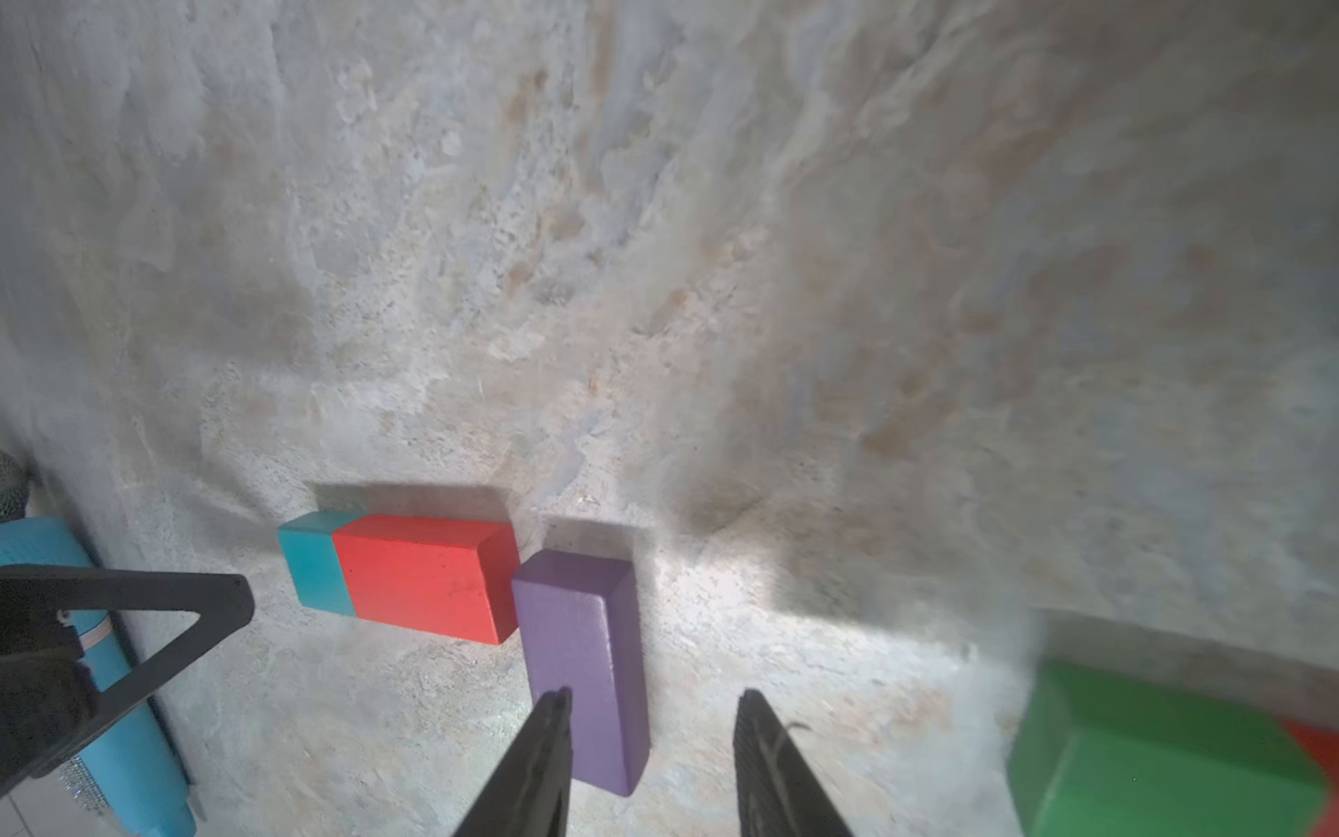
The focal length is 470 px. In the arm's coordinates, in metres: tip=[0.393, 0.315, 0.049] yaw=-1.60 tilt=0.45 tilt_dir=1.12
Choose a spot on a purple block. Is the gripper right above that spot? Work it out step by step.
Purple block: at (572, 624)
Where the gripper would land: (704, 613)
Gap right in the picture ≈ -0.030 m
Gap up in the picture ≈ -0.002 m
Picture right, in the arm's axes = (cos(yaw), sin(yaw)) = (cos(-1.60), sin(-1.60)) = (-0.029, -1.000)
Picture up, in the arm's axes = (-sin(yaw), cos(yaw)) = (1.000, -0.029)
Move = gap right * picture right + gap up * picture up = -0.030 * (-0.029, -1.000) + (-0.002) * (1.000, -0.029) = (-0.001, 0.030) m
Target = tip + move = (0.393, 0.315) + (-0.001, 0.030) = (0.392, 0.345) m
Distance to move = sqrt((-0.001)^2 + 0.030^2) = 0.030 m
Lined up (within 0.02 m)? 0.030 >= 0.02, so no
